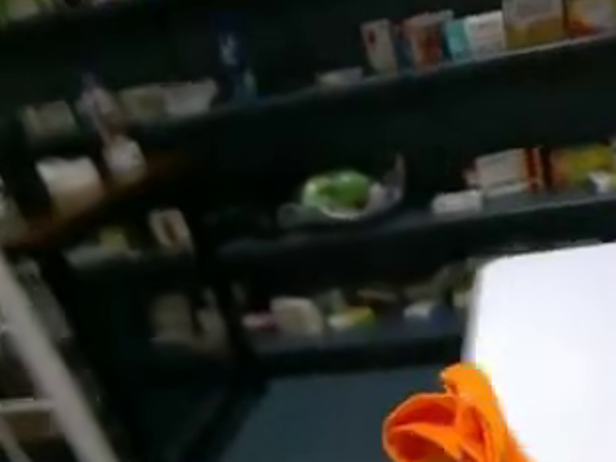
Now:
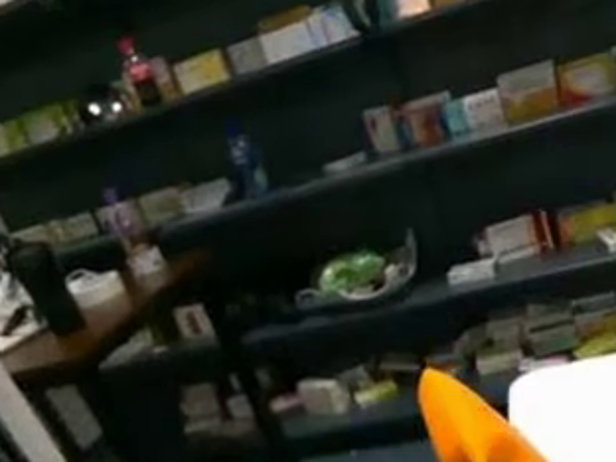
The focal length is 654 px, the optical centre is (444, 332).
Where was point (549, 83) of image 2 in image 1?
[556, 12]
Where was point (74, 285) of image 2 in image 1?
[45, 168]
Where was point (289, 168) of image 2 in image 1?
[279, 75]
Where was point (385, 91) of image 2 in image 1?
[387, 5]
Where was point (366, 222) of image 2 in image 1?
[355, 141]
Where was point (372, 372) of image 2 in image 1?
[348, 296]
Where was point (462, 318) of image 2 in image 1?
[444, 251]
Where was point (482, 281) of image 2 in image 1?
[469, 212]
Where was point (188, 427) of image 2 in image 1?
[157, 337]
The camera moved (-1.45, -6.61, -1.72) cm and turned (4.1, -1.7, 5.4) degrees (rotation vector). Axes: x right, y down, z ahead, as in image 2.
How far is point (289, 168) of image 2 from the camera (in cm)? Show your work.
Same point in image 1: (279, 75)
Lens distortion: small
With the camera's turn undone = (279, 75) rotated by (-4.1, 1.7, -5.4) degrees = (283, 144)
Shift in y = 144 - 168 = -24 px
Pixels from centre = 144 - 332 = -188 px
Depth = (focal length * move down - pixels from centre * move ahead) / shift = (654 * (-6.61) - (-188) * (-1.72)) / (-24) = (-4322.94 - 323.36) / (-24) = -4646.3 / (-24) = 193.6 cm
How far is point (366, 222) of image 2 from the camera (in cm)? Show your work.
Same point in image 1: (355, 141)
Lens distortion: small
With the camera's turn undone = (355, 141) rotated by (-4.1, 1.7, -5.4) degrees = (361, 199)
Shift in y = 199 - 222 = -23 px
Pixels from centre = 199 - 332 = -133 px
Depth = (focal length * move down - pixels from centre * move ahead) / shift = (654 * (-6.61) - (-133) * (-1.72)) / (-23) = (-4322.94 - 228.76) / (-23) = -4551.7 / (-23) = 197.9 cm
